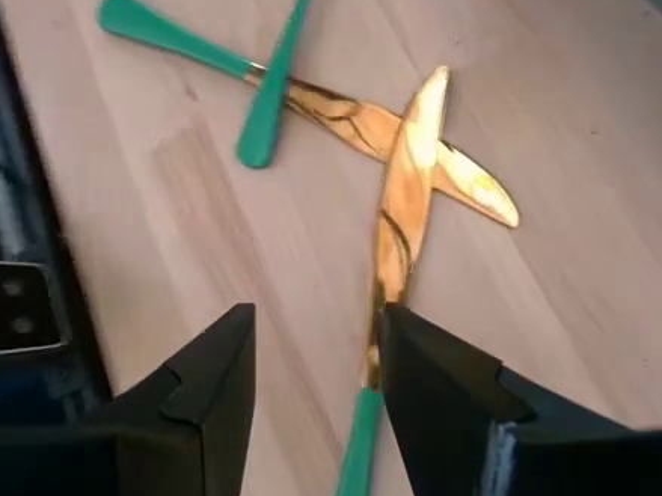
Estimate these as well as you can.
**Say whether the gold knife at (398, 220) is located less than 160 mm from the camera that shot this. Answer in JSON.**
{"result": false}

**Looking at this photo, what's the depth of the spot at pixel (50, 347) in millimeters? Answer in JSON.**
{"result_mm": 208}

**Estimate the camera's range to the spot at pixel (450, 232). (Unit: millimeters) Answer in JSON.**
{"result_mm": 201}

